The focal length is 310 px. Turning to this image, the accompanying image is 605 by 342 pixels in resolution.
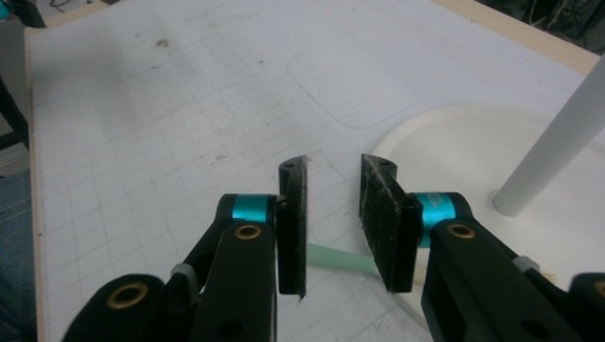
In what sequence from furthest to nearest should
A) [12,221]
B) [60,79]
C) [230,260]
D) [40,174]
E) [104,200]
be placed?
[60,79] > [12,221] > [40,174] > [104,200] > [230,260]

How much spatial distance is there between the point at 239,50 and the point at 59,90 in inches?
8.97

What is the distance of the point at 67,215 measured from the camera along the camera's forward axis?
0.267 metres

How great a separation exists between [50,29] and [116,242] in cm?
44.2

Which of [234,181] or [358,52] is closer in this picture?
[234,181]

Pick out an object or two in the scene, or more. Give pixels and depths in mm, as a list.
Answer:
- handle (336, 258): 207 mm

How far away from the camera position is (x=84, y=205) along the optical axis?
10.69 inches

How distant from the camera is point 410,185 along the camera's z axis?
0.774 ft

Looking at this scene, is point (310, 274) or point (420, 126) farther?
point (420, 126)

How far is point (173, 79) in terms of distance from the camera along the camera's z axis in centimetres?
36.9

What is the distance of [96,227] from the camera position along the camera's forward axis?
0.257 m

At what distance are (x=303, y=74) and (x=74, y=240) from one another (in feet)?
0.875

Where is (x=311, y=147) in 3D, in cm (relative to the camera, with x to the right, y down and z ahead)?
(0.8, -2.1, 28.3)

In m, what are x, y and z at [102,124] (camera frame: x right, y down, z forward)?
(-0.218, -0.049, 0.334)

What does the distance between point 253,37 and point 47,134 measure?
0.261 meters

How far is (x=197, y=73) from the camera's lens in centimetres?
37.0

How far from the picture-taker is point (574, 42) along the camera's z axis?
4.273 ft

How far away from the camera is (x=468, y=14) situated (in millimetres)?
387
